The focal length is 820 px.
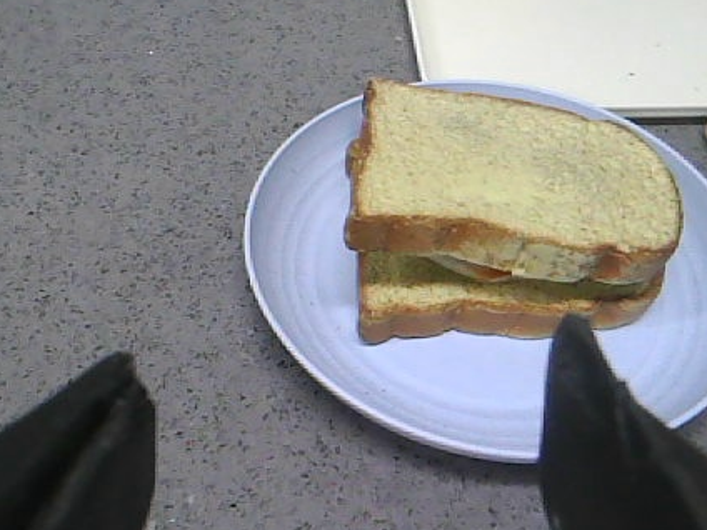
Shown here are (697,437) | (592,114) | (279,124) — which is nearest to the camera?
(697,437)

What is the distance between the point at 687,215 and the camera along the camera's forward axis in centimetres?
39.2

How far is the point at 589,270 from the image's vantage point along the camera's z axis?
0.328 m

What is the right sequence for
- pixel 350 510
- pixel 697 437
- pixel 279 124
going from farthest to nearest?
1. pixel 279 124
2. pixel 697 437
3. pixel 350 510

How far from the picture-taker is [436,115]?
36.6cm

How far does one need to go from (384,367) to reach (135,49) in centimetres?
27.4

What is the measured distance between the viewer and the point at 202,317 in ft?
1.197

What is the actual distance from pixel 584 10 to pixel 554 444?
19.34 inches

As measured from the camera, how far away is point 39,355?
0.348 meters

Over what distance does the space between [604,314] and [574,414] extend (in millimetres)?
261

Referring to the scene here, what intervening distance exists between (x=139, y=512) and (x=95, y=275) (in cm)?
28.7

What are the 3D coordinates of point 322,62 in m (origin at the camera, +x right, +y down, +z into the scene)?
(-0.019, -0.124, 0.498)

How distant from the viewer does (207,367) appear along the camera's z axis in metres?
0.347

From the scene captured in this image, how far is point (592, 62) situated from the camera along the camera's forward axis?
50.5cm

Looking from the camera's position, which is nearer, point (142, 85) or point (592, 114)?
point (592, 114)

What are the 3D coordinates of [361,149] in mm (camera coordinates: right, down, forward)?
(3, -50, 350)

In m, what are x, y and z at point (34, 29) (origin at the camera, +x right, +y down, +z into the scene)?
(-0.197, -0.146, 0.507)

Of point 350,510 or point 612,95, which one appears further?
point 612,95

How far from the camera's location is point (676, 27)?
1.754 ft

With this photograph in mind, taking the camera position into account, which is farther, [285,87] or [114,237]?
[285,87]

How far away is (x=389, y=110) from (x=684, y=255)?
15.5 cm

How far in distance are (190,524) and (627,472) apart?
24.1 cm

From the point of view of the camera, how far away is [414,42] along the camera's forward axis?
0.495m
